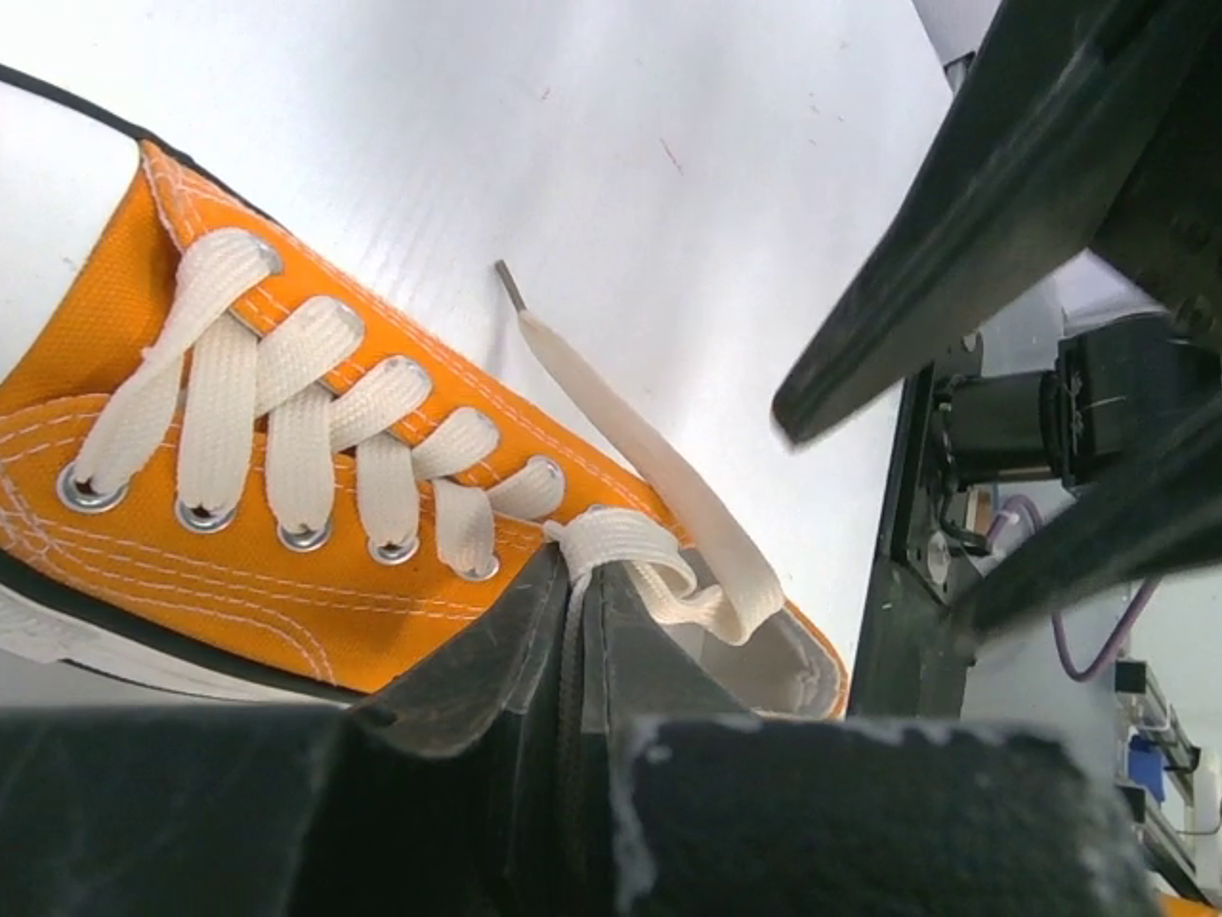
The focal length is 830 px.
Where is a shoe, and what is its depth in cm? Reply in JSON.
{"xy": [153, 459], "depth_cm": 13.0}
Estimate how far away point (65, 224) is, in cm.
12.1
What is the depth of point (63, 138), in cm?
12.4
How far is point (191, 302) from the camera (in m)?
0.130
